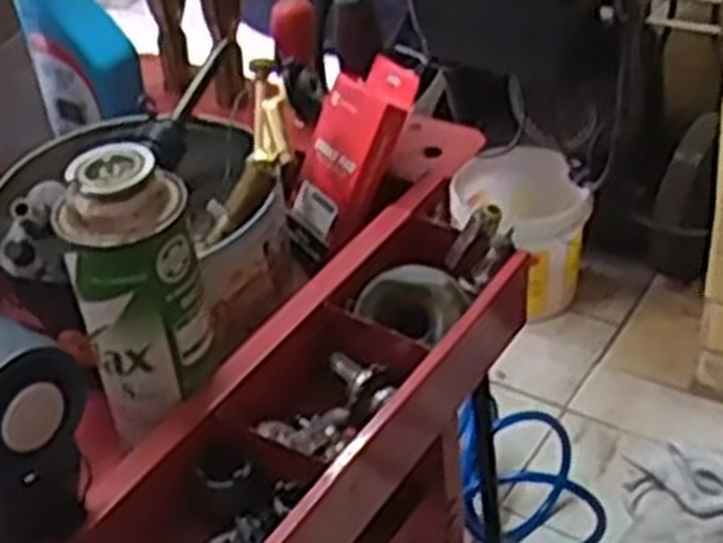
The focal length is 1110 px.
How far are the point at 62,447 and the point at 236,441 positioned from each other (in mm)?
103

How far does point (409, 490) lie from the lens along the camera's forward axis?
2.978 feet

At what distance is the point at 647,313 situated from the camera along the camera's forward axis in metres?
1.767

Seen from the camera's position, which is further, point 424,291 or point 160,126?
point 160,126

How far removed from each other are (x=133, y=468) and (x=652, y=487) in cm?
97.3

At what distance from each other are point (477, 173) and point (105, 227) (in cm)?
133.3

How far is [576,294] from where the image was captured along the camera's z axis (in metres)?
1.779

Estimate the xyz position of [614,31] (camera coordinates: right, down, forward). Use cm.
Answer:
(33.2, -31.6, 147.6)

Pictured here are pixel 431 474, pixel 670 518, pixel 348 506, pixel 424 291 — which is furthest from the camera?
pixel 670 518

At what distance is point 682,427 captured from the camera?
154.1 centimetres

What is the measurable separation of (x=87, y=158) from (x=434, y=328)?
229 mm

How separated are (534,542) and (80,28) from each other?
898 mm

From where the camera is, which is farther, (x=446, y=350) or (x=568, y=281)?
(x=568, y=281)

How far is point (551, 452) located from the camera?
1.444 meters

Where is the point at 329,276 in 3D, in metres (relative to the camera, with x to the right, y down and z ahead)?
(-0.019, 0.003, 0.655)

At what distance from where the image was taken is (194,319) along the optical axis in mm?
582

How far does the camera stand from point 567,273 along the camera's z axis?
172.2 cm

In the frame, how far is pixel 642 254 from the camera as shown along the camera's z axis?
178.3cm

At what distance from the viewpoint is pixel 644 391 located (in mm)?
1623

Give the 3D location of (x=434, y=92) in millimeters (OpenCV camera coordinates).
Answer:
(121, -299, 1854)

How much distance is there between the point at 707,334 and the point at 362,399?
105.4cm

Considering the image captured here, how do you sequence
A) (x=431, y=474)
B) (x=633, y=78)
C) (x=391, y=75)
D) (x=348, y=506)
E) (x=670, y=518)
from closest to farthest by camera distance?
(x=348, y=506) → (x=391, y=75) → (x=431, y=474) → (x=670, y=518) → (x=633, y=78)
